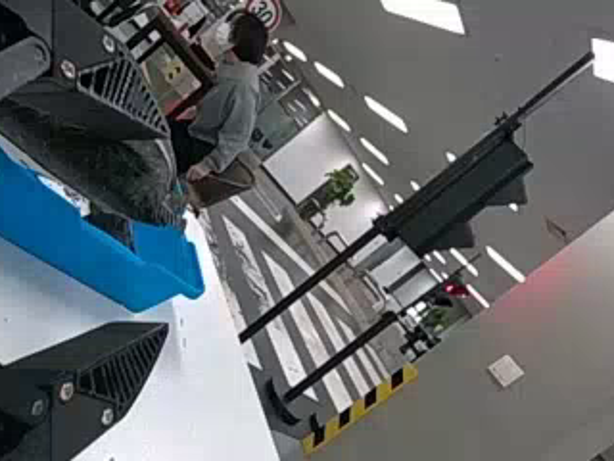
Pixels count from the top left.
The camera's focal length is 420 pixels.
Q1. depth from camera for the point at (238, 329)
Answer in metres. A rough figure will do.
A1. 2.88 metres

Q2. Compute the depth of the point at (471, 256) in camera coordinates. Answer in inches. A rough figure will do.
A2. 253 inches

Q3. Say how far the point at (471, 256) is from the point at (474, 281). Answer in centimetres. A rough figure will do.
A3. 40 centimetres

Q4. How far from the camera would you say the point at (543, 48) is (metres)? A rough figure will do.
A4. 2.78 metres

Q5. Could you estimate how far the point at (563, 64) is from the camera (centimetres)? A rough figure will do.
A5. 272 centimetres

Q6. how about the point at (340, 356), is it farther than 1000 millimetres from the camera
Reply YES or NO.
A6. YES

